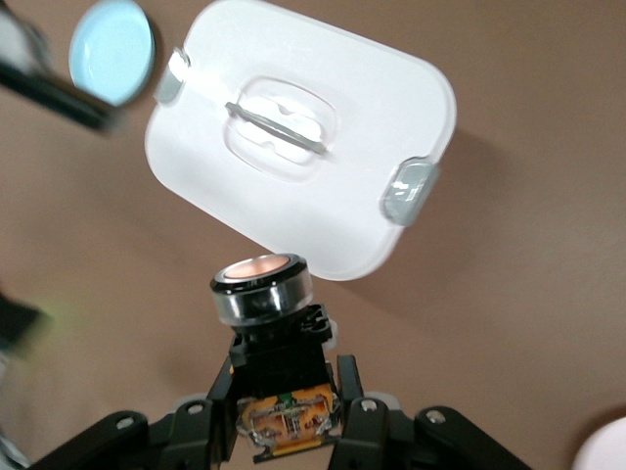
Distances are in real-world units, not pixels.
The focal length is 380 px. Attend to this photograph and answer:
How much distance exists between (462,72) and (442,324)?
0.330 metres

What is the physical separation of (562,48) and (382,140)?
0.286 meters

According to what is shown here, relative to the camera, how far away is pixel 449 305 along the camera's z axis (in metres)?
0.493

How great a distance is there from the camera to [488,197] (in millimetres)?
480

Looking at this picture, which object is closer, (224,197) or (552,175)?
(224,197)

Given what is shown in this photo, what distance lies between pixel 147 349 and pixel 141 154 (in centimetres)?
33.4

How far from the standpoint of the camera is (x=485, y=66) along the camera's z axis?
1.586ft

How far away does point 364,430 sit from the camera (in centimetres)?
10.2

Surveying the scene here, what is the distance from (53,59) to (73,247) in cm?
36.5

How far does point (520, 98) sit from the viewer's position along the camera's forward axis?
18.52 inches

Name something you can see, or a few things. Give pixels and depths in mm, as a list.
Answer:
- switch [262,290]: 119 mm

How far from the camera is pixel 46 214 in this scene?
719 millimetres

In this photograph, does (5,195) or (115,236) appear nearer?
(115,236)

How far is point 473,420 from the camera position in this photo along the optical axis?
0.481m

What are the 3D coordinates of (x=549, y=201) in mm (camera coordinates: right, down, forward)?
(286, -43, 459)

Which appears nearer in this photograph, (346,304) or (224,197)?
(224,197)

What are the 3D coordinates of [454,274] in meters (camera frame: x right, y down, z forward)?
(0.181, 0.050, 0.492)

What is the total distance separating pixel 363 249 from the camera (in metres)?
0.373
